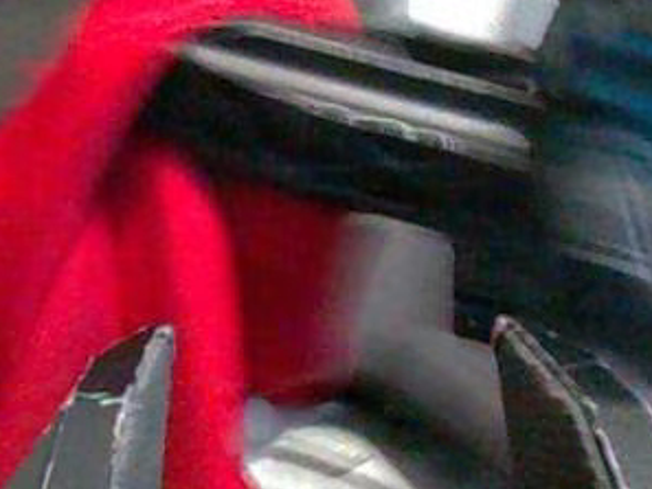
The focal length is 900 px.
- Quick check: how far is point (378, 183) from the red garment at (51, 321)?
(A) 0.142 m
(B) 0.049 m
(C) 0.029 m
(D) 0.083 m
- B
- distance from point (108, 365) to point (442, 44)?
(A) 0.024 m
(B) 0.074 m
(C) 0.042 m
(D) 0.130 m
- B
- Along the viewing direction, how far away is the red garment at (51, 321)?
(A) 0.256 m
(B) 0.122 m
(C) 0.058 m
- B
- ok so point (148, 380) and point (178, 123), which one is further away from the camera in this shot
(A) point (178, 123)
(B) point (148, 380)
- A
- Can you tell if point (378, 183) is closer to the camera than point (108, 365)?
(A) Yes
(B) No
- B
- Tell me how far into the scene point (77, 244) sits, measured from the camera.
(A) 0.580 m
(B) 0.126 m
(C) 0.271 m
(D) 1.241 m
- B
- From where this photo was taken, how far away is point (442, 44)?
(A) 0.139 m
(B) 0.256 m
(C) 0.041 m
(D) 0.075 m
- A
- Let me know the depth of point (170, 369).
(A) 0.187 m
(B) 0.343 m
(C) 0.102 m
- C
